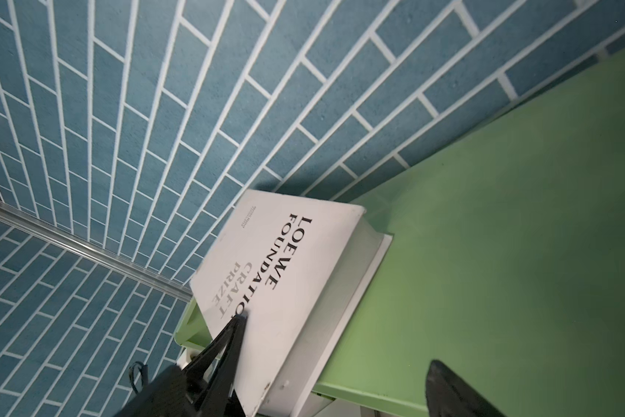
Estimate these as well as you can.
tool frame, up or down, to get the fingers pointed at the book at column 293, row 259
down

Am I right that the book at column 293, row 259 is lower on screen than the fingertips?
no

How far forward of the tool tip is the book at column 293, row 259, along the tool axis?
0.141 metres

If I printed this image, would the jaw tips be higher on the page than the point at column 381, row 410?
yes

